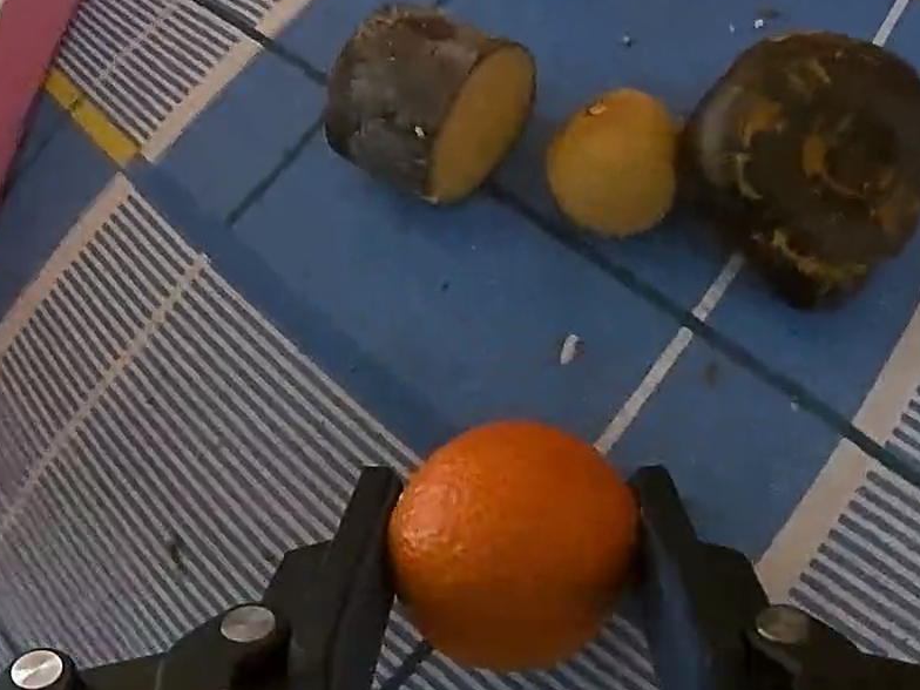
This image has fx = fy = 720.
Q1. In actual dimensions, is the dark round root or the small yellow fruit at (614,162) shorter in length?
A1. The small yellow fruit.

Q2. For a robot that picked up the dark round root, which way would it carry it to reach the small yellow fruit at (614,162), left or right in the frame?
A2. Left.

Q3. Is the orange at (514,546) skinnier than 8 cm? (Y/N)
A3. Y.

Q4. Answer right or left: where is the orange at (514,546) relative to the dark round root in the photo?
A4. Left.

